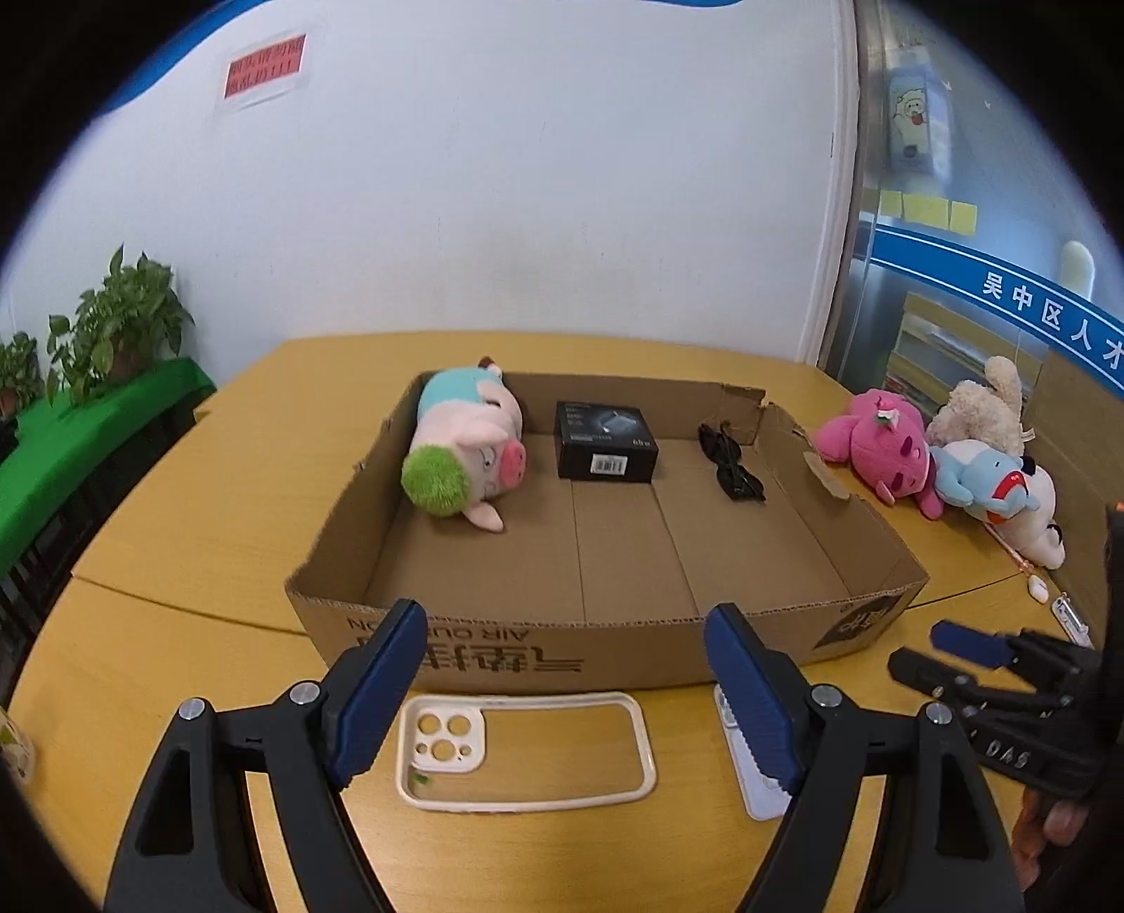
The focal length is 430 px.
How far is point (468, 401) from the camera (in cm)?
38.0
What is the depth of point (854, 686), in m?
0.26
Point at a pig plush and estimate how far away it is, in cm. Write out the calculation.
Position in the image: (466, 454)
Endpoints: (416, 426), (526, 454)
Span in pixels = √((526 - 416)² + (454 - 426)²) = 114 px
Real span ≈ 9.8 cm
Depth = focal length · real span / span in pixels = 430 · 9.8 / 114 = 37.0 cm
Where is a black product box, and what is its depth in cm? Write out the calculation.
Position in the image: (598, 442)
Endpoints: (555, 440), (655, 444)
Span in pixels = √((655 - 555)² + (444 - 440)²) = 100 px
Real span ≈ 10.4 cm
Depth = focal length · real span / span in pixels = 430 · 10.4 / 100 = 44.7 cm
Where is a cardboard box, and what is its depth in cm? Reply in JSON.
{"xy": [598, 584], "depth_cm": 33.6}
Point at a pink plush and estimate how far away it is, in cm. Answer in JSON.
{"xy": [879, 435], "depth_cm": 46.0}
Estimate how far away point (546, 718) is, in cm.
24.4
